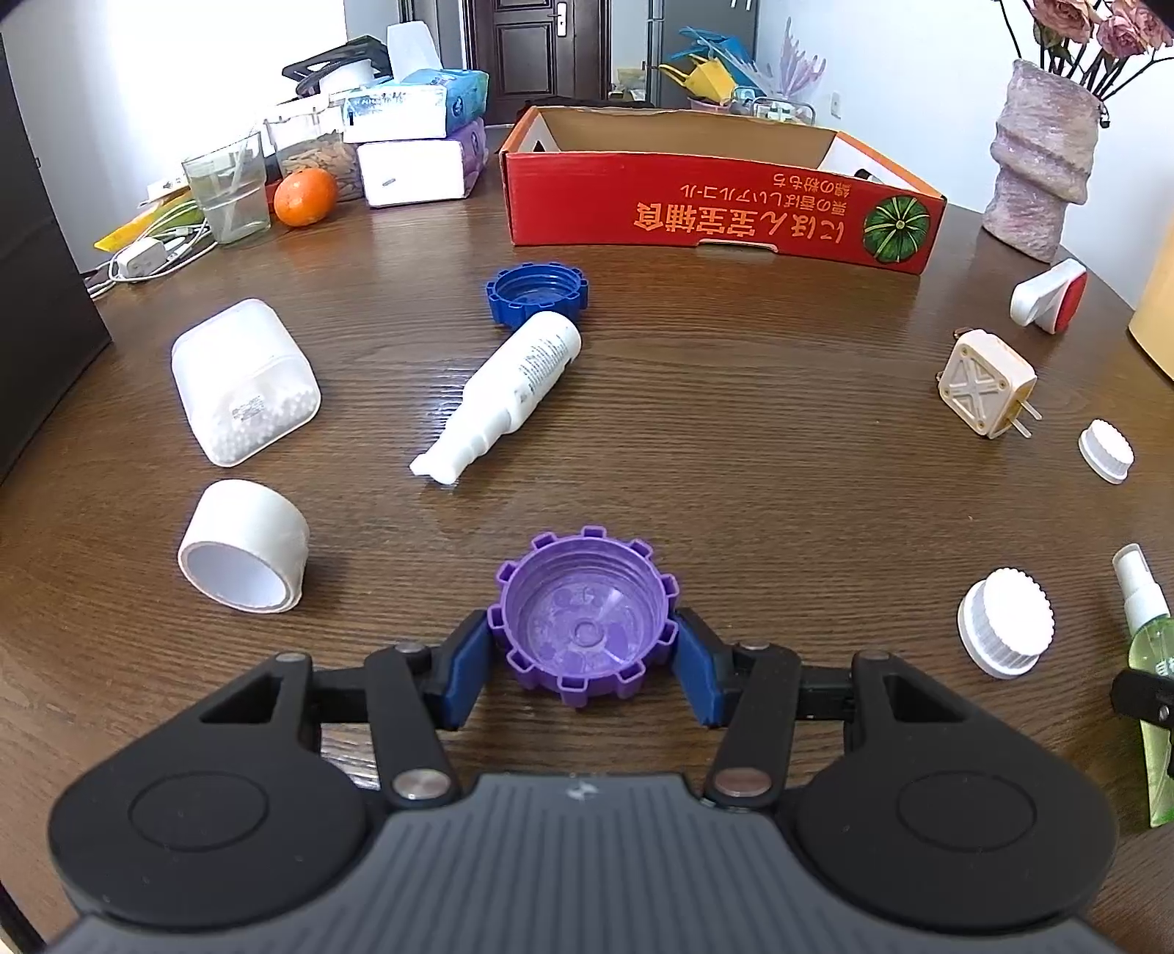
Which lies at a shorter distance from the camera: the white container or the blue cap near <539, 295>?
the white container
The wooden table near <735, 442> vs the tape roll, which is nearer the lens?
the tape roll
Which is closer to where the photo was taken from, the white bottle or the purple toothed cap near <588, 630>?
the purple toothed cap
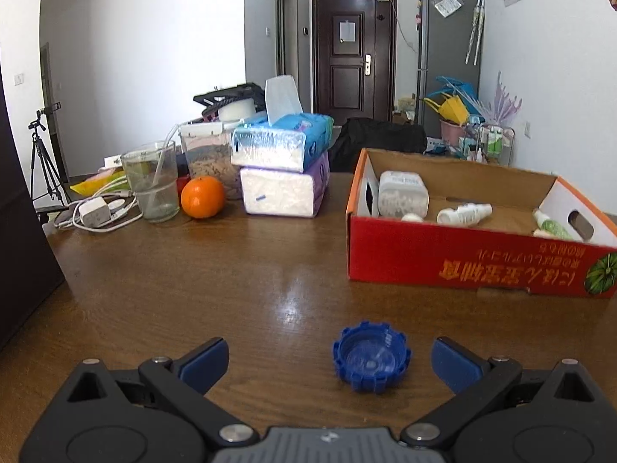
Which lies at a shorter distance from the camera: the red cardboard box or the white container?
the red cardboard box
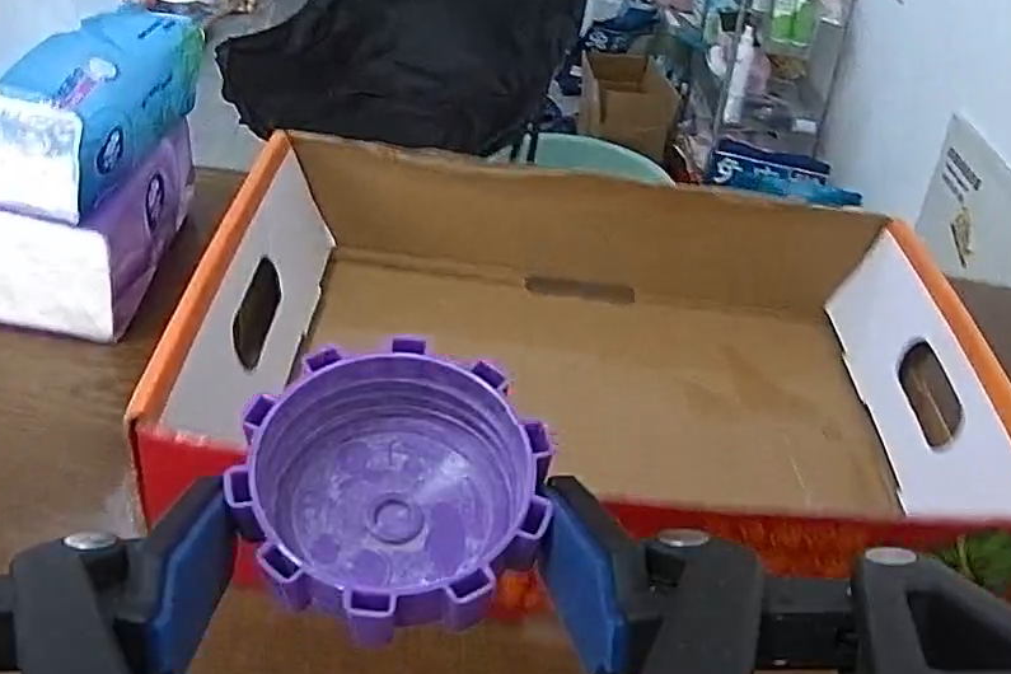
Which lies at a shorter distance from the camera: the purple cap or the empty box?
the purple cap
